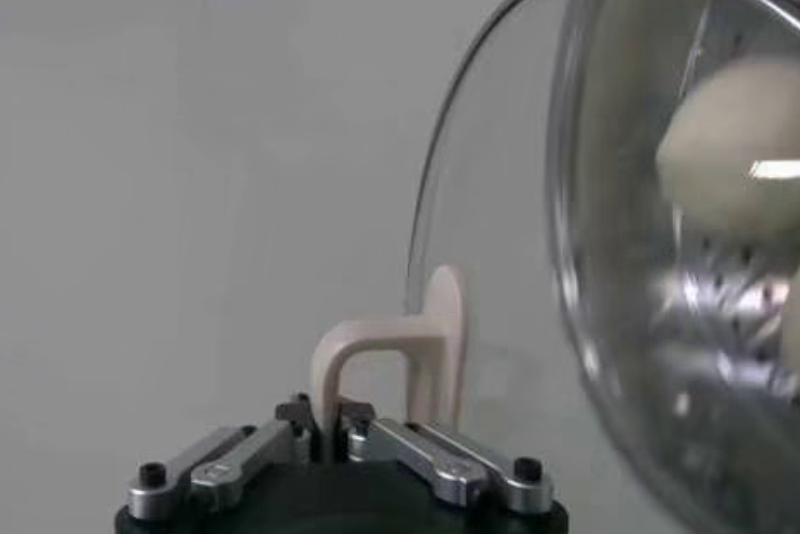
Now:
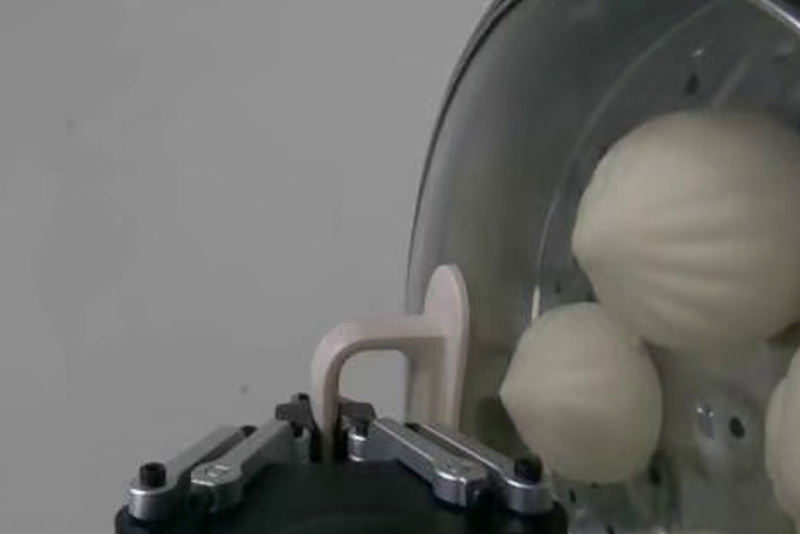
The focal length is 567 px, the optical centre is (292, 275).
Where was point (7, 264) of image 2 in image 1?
[150, 117]
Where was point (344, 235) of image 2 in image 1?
[468, 84]
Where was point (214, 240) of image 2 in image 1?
[341, 90]
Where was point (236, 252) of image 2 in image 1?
[362, 102]
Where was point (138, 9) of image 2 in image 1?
out of view
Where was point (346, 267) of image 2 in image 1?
[469, 117]
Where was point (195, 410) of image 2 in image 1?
[319, 257]
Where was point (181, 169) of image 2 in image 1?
[312, 21]
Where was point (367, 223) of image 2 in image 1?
[491, 72]
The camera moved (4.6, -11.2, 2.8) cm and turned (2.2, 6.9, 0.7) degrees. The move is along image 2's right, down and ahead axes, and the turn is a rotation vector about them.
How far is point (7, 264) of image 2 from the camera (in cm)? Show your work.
Same point in image 1: (150, 117)
Lens distortion: small
Corrected for the turn = (150, 117) rotated by (-2.2, -6.9, -0.7) degrees = (75, 137)
Shift in y = 137 − 264 = -127 px
Pixels from centre = 137 − 275 = -138 px
Depth = (focal length × move down − pixels from centre × move ahead) ÷ shift = (567 × (-11.2) − (-138) × 2.8) ÷ (-127) = (-6350.4 − (-386.4)) ÷ (-127) = -5964 ÷ (-127) = 47.0 cm
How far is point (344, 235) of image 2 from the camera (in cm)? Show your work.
Same point in image 1: (468, 84)
Lens distortion: small
Corrected for the turn = (468, 84) rotated by (-2.2, -6.9, -0.7) degrees = (392, 111)
Shift in y = 111 − 235 = -124 px
Pixels from centre = 111 − 275 = -164 px
Depth = (focal length × move down − pixels from centre × move ahead) ÷ shift = (567 × (-11.2) − (-164) × 2.8) ÷ (-124) = (-6350.4 − (-459.2)) ÷ (-124) = -5891.2 ÷ (-124) = 47.5 cm
